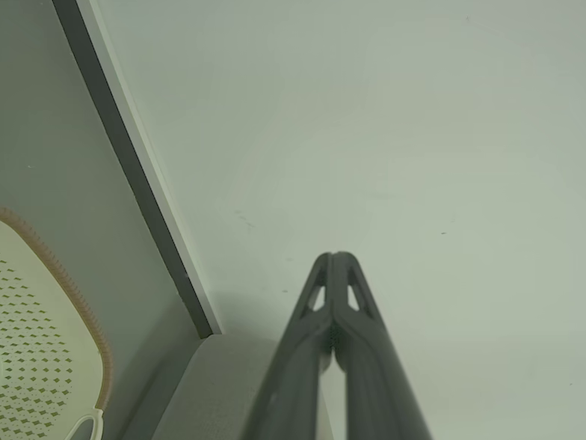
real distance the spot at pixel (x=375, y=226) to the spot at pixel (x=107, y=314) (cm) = 51
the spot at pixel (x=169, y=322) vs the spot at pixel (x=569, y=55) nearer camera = spot at pixel (x=569, y=55)
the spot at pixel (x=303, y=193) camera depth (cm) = 65
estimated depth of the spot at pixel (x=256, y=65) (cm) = 57
